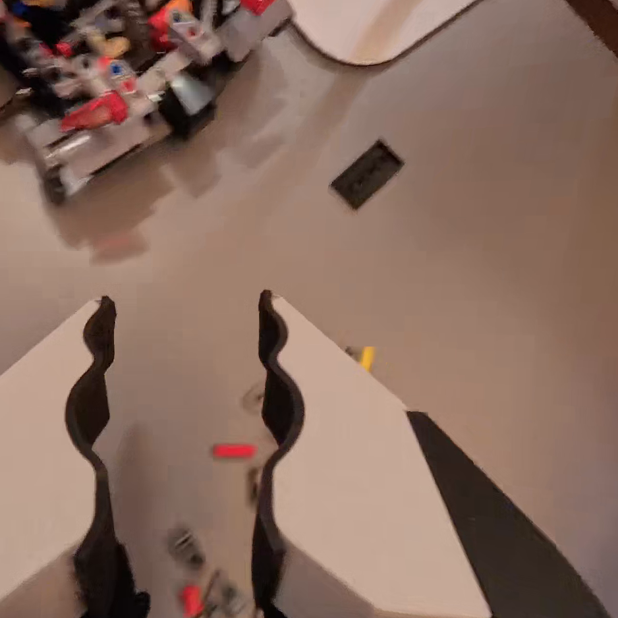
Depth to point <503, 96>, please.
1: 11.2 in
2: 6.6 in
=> 1
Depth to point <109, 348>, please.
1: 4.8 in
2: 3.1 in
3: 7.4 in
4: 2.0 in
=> 1
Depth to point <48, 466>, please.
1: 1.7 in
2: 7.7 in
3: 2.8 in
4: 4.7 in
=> 3
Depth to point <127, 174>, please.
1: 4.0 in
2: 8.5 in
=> 2
